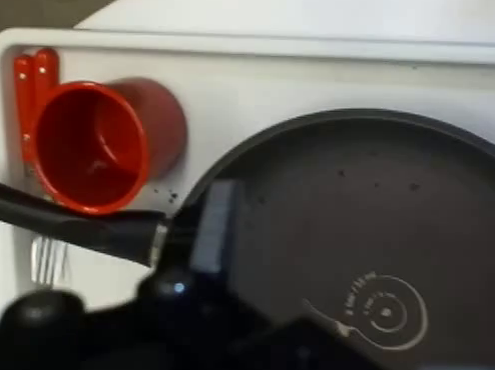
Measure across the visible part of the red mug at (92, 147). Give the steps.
Actual size ≈ 10.7 cm
Edges: (32, 152), (186, 141)
Size in pixels = √((186 - 32)² + (152 - 141)²) = 154 px
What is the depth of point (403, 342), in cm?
53.8
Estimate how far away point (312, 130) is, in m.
0.493
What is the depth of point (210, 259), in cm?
12.5
